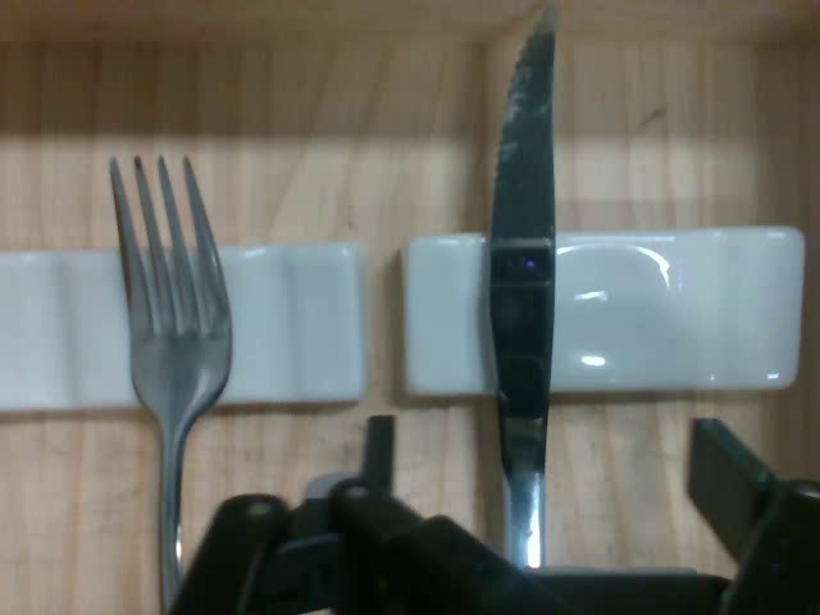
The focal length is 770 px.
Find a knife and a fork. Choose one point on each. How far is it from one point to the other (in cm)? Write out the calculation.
Knife: at (522, 240), depth ≈ 21.0 cm
Fork: at (177, 306), depth ≈ 20.9 cm
Gap across the image ≈ 9.5 cm
Depth gap = 21.0 - 20.9 = 0.1 cm
Distance = √(gap across the image² + depth gap²) = √(9.5² + 0.1²) = 9.5 cm
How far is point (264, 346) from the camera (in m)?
0.212
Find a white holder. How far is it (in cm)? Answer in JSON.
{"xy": [675, 310], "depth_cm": 21.0}
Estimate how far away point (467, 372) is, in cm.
21.2
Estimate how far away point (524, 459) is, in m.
0.219
